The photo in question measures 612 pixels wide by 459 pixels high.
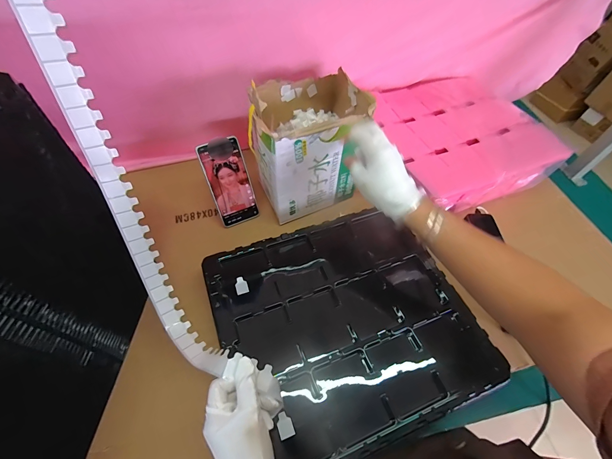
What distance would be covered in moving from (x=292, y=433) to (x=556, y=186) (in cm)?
77.1

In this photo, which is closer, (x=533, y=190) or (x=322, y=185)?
(x=322, y=185)

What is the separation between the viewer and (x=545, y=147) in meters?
0.62

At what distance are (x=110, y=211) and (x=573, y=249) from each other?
847mm

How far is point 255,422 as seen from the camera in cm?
30.6

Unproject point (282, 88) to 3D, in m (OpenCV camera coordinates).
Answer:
(-0.043, -0.252, 0.529)

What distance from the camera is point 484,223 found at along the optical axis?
22.56 inches

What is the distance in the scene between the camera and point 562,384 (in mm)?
314

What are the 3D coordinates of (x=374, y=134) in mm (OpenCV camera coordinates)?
(93, -130, 407)

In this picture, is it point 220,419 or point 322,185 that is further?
point 322,185

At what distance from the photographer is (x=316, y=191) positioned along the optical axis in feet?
1.91

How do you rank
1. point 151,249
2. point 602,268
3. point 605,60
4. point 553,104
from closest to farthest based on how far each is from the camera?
point 151,249
point 602,268
point 605,60
point 553,104

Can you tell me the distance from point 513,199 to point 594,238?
0.545 ft

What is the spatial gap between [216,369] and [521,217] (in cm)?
70.4

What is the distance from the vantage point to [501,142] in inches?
23.30

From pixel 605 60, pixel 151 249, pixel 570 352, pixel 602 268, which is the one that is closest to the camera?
pixel 570 352

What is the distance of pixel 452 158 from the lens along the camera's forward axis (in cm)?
55.6

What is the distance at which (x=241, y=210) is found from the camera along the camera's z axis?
23.42 inches

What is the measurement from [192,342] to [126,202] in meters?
0.21

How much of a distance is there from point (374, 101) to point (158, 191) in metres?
0.44

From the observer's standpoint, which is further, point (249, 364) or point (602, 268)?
point (602, 268)

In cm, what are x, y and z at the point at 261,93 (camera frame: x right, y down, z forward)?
(-7.9, -23.8, 51.8)

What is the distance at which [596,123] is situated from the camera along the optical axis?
192.3cm
